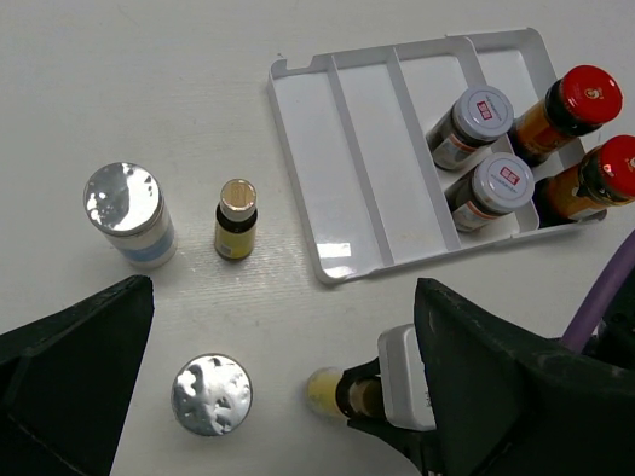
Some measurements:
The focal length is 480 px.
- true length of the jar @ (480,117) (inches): 4.0
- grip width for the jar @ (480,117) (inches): 2.1
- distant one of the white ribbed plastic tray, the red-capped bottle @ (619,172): white ribbed plastic tray
